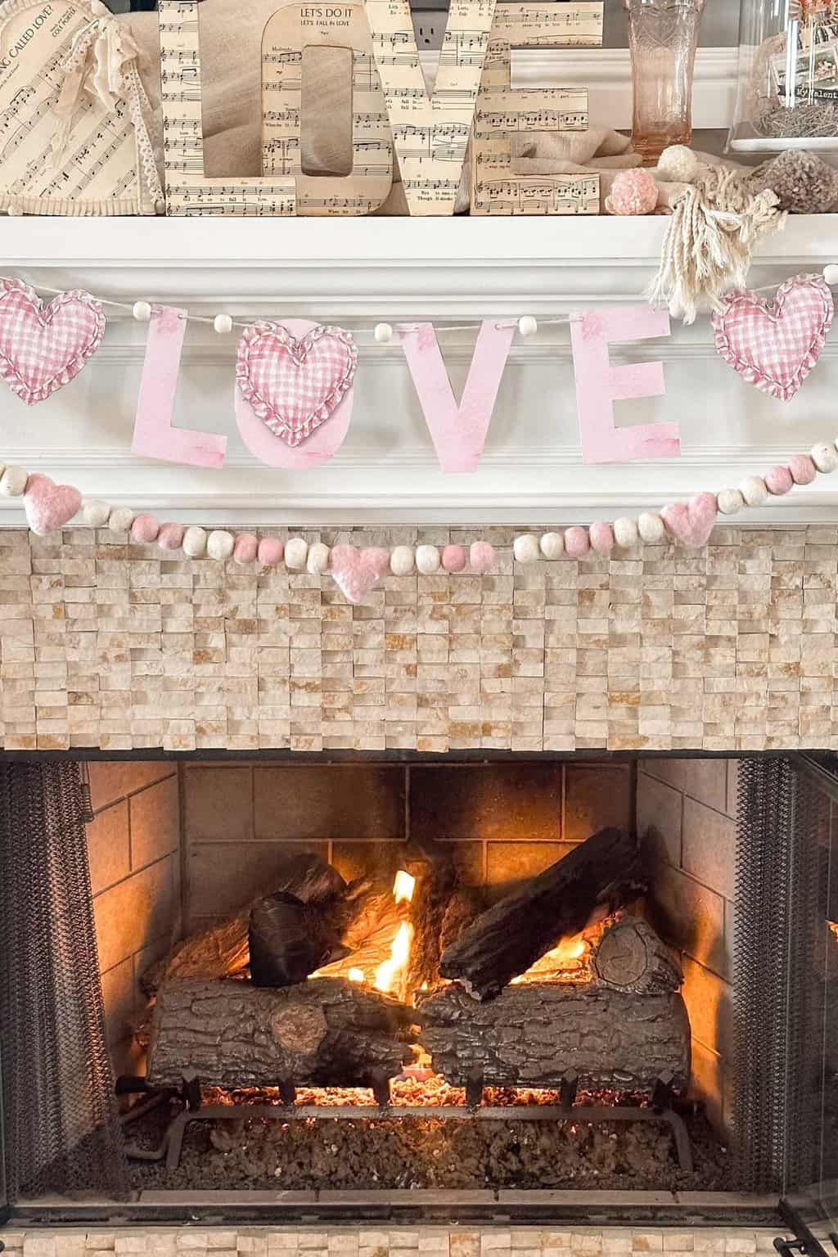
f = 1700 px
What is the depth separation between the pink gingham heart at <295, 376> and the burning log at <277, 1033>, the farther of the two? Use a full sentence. Relative to the pink gingham heart at <295, 376>, the burning log at <277, 1033> is further back by 0.37 m.
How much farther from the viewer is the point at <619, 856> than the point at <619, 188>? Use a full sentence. Measured from the camera, the point at <619, 856> sits behind the point at <619, 188> by 0.41 m.
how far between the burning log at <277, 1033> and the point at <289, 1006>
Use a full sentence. Measured in 3D, the distance from the burning log at <277, 1033> to the point at <289, 1006> is 0.03 m.
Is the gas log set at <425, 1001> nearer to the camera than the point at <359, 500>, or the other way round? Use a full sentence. The point at <359, 500> and the gas log set at <425, 1001> differ in depth, and the closer of them is the point at <359, 500>.
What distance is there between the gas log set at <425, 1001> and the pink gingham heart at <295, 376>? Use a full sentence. distance from the gas log set at <425, 1001> to the pink gingham heart at <295, 376> is roughly 0.77 m
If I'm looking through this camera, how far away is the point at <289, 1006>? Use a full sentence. The distance between the lens and the point at <289, 1006> is 1.96 m.
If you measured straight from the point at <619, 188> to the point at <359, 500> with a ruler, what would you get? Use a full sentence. distance from the point at <619, 188> to the point at <359, 500> is roughly 0.38 m
